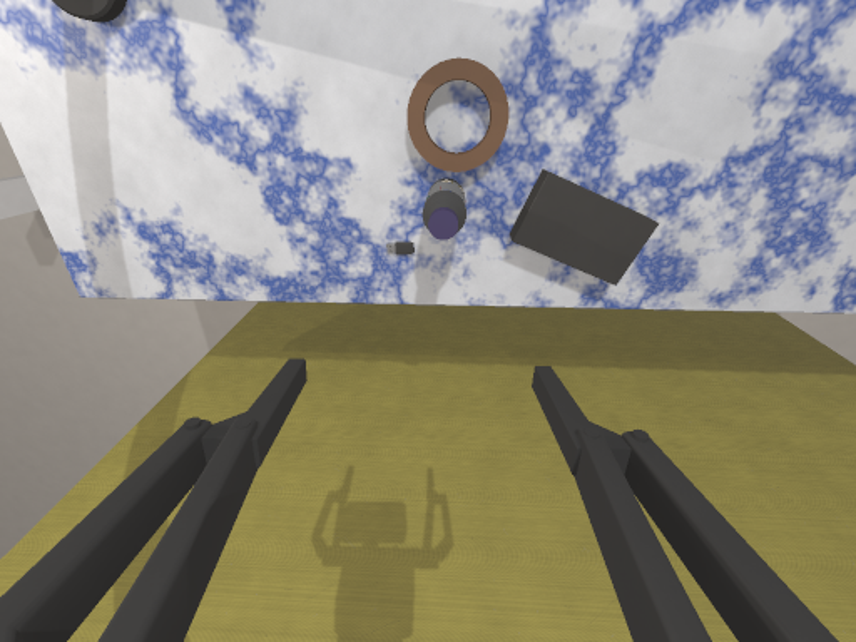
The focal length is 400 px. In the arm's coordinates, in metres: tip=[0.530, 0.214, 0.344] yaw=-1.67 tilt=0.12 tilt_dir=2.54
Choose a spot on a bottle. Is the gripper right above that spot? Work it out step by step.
Bottle: at (445, 209)
Going straight down, the gripper lands at: (440, 220)
Error right in the picture: about 0.004 m
Error up in the picture: about 0.009 m
Picture right, in the arm's axes = (cos(yaw), sin(yaw)) = (cos(-1.67), sin(-1.67)) = (-0.099, -0.995)
Picture up, in the arm's axes = (-sin(yaw), cos(yaw)) = (0.995, -0.099)
Move = error right * picture right + error up * picture up = 0.004 * (-0.099, -0.995) + 0.009 * (0.995, -0.099) = (0.009, -0.005) m
Target = tip + move = (0.530, 0.214) + (0.009, -0.005) = (0.539, 0.209) m
Length of the move = sqrt(0.009^2 + (-0.005)^2) = 0.010 m
Lined up (within 0.02 m)? 0.010 < 0.02, so yes
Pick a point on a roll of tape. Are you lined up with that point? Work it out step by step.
Roll of tape: at (494, 101)
Going straight down, the gripper lands at: (440, 220)
Error right in the picture: about 0.049 m
Error up in the picture: about 0.104 m
Picture right, in the arm's axes = (cos(yaw), sin(yaw)) = (cos(-1.67), sin(-1.67)) = (-0.099, -0.995)
Picture up, in the arm's axes = (-sin(yaw), cos(yaw)) = (0.995, -0.099)
Move = error right * picture right + error up * picture up = 0.049 * (-0.099, -0.995) + 0.104 * (0.995, -0.099) = (0.099, -0.059) m
Target = tip + move = (0.530, 0.214) + (0.099, -0.059) = (0.629, 0.155) m
Length of the move = sqrt(0.099^2 + (-0.059)^2) = 0.115 m
Lined up (within 0.02 m)? 0.115 >= 0.02, so no
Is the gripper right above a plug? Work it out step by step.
Plug: at (402, 248)
Going straight down, the gripper lands at: (440, 220)
Error right in the picture: about -0.053 m
Error up in the picture: about -0.074 m
Picture right, in the arm's axes = (cos(yaw), sin(yaw)) = (cos(-1.67), sin(-1.67)) = (-0.099, -0.995)
Picture up, in the arm's axes = (-sin(yaw), cos(yaw)) = (0.995, -0.099)
Move = error right * picture right + error up * picture up = -0.053 * (-0.099, -0.995) + (-0.074) * (0.995, -0.099) = (-0.068, 0.060) m
Target = tip + move = (0.530, 0.214) + (-0.068, 0.060) = (0.462, 0.274) m
Length of the move = sqrt((-0.068)^2 + 0.060^2) = 0.091 m
Lined up (within 0.02 m)? 0.091 >= 0.02, so no
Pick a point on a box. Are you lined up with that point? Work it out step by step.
Box: at (580, 228)
Going straight down, the gripper lands at: (440, 220)
Error right in the picture: about 0.168 m
Error up in the picture: about -0.026 m
Picture right, in the arm's axes = (cos(yaw), sin(yaw)) = (cos(-1.67), sin(-1.67)) = (-0.099, -0.995)
Picture up, in the arm's axes = (-sin(yaw), cos(yaw)) = (0.995, -0.099)
Move = error right * picture right + error up * picture up = 0.168 * (-0.099, -0.995) + (-0.026) * (0.995, -0.099) = (-0.043, -0.165) m
Target = tip + move = (0.530, 0.214) + (-0.043, -0.165) = (0.487, 0.049) m
Length of the move = sqrt((-0.043)^2 + (-0.165)^2) = 0.171 m
Lined up (within 0.02 m)? 0.171 >= 0.02, so no
